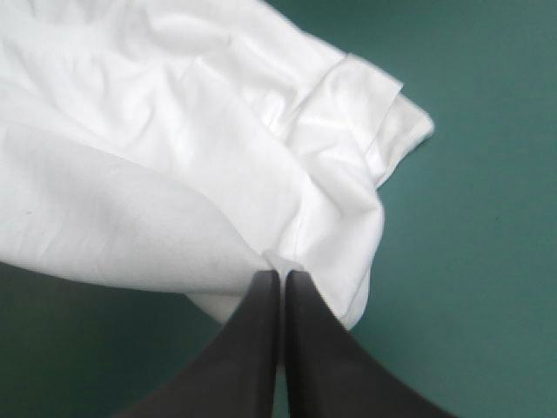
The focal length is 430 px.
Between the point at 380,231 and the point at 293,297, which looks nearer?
the point at 293,297

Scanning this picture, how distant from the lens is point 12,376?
0.889 ft

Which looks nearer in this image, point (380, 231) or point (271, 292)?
point (271, 292)

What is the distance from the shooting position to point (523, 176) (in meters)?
0.270

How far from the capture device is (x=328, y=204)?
262mm

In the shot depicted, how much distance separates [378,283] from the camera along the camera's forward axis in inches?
10.28

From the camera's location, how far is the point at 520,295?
0.250m

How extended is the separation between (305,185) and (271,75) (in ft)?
0.284

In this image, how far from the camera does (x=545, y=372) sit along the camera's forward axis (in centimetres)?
23.8

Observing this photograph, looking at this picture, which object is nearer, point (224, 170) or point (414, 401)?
point (414, 401)

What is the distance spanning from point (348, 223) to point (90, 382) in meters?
0.185

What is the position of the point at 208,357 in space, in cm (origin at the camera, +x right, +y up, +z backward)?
(-1.2, -3.0, -7.6)

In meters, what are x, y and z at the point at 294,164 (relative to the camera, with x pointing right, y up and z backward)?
(0.011, 0.015, -0.269)

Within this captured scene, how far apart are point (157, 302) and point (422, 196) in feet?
0.595

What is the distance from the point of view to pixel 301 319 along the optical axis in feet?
0.299

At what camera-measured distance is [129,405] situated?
25.8cm

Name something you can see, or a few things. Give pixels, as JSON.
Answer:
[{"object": "T-shirt", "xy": [175, 166]}]

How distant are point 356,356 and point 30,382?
270mm
